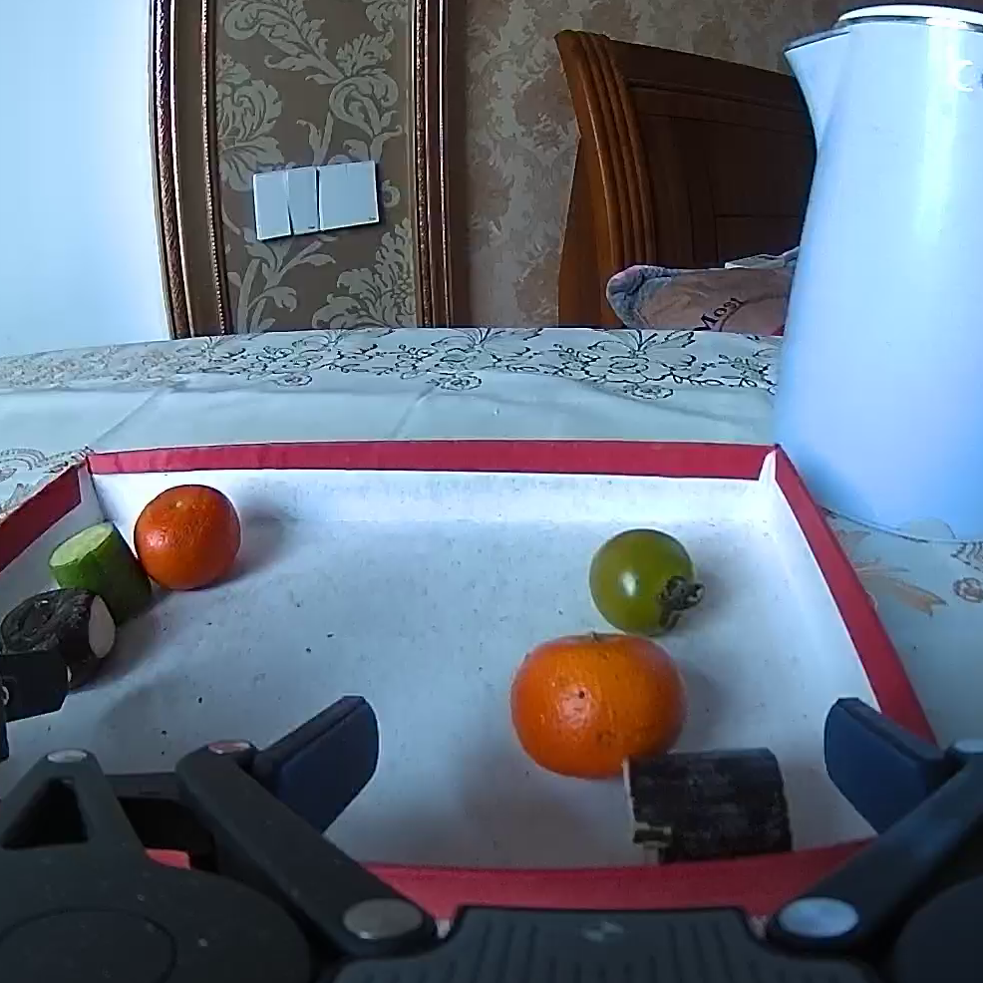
Question: Which would take less wrapping paper to cover completely, the green tomato at <641, 581> or the white electric kettle?
Answer: The green tomato

Question: If a person looks straight into the lens, is the white electric kettle on their left side relative to the dark block at <712, 803>?
Answer: Yes

Question: Which is safer from a crop that removes the top part of the photo, the white electric kettle or the dark block at <712, 803>?
Answer: The dark block

Question: If the ratio of the length of the green tomato at <641, 581> to the length of the white electric kettle were reported as less than 1, would that be an error?
Answer: No

Question: To reach the white electric kettle starting at the dark block at <712, 803>, which would be the wrong way to move in the image, right or left?
Answer: Left

Question: Suppose a robot must pull the green tomato at <641, 581>, not push it, so it lines up with the image centre. Which side of the green tomato at <641, 581> should the gripper hold, right or left?
Answer: Left

